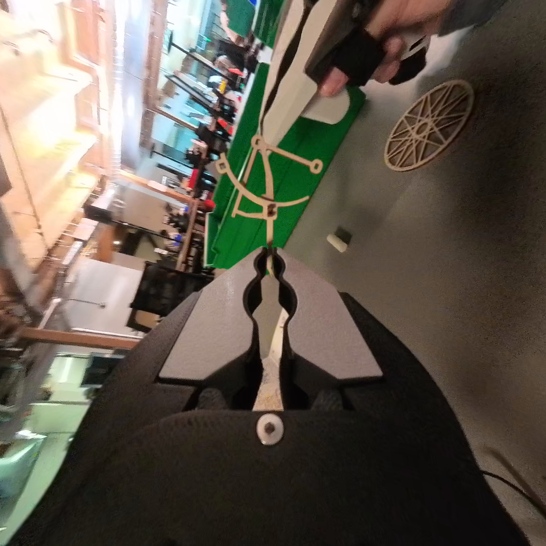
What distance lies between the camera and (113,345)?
165.31 inches

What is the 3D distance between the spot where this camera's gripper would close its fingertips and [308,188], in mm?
188

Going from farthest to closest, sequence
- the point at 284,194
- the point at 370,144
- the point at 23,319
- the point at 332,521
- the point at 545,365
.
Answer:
the point at 23,319, the point at 284,194, the point at 370,144, the point at 545,365, the point at 332,521

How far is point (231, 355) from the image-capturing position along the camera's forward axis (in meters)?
0.070

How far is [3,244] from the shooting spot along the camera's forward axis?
274.6 centimetres

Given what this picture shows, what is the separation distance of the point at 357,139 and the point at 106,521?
317mm

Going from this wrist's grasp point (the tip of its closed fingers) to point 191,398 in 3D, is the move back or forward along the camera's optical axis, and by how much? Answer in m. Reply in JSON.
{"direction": "back", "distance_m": 0.092}

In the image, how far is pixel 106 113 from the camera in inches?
194.12

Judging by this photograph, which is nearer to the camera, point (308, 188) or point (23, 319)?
point (308, 188)

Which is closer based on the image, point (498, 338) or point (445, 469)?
point (445, 469)

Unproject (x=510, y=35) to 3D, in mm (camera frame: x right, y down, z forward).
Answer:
(150, -149, 144)

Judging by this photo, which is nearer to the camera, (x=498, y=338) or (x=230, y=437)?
(x=230, y=437)

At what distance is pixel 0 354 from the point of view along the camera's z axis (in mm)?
3744

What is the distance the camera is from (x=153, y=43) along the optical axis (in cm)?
471.6

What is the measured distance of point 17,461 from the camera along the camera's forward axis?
13.840 ft

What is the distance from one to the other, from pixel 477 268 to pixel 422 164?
3.64 inches

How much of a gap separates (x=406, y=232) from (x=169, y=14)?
7059 mm

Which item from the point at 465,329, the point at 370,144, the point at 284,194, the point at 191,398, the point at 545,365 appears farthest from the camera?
the point at 284,194

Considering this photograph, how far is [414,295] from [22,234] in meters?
5.833

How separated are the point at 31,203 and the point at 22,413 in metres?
3.600

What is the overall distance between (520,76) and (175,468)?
24.1 cm

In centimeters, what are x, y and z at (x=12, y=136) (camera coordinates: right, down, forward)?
(-331.7, -173.2, 291.6)

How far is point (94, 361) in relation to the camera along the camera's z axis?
5.467 ft

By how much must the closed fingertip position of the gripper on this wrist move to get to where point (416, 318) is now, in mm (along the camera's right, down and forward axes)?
(93, 45, -2)

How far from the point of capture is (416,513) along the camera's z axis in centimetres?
4.0

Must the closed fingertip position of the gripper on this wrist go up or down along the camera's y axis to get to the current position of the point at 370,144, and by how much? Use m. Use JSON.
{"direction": "up", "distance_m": 0.116}

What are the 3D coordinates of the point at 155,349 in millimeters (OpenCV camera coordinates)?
(-37, 24, 72)
